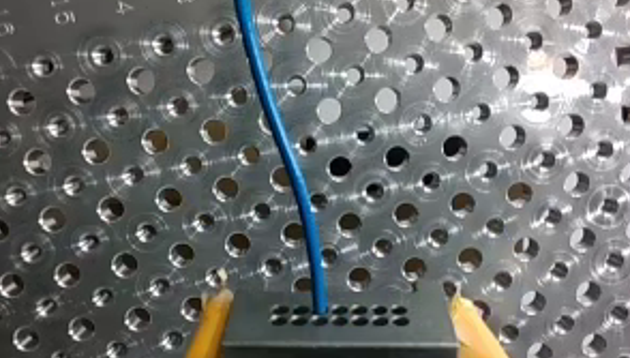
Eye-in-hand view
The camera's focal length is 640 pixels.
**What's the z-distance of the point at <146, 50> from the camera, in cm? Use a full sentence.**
Seen from the camera, the point at <146, 50> lies at a depth of 21.7 cm.

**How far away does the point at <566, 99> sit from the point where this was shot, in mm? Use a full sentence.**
Relative to the camera, the point at <566, 99> sits at a depth of 220 mm.

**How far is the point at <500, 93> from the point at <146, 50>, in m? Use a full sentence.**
A string stretched from the point at <500, 93> to the point at <146, 50> would measure 0.118 m.

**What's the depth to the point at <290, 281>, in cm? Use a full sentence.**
Relative to the camera, the point at <290, 281> sits at a depth of 22.7 cm.

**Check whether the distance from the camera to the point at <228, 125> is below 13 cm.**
No

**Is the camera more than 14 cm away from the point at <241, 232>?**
Yes

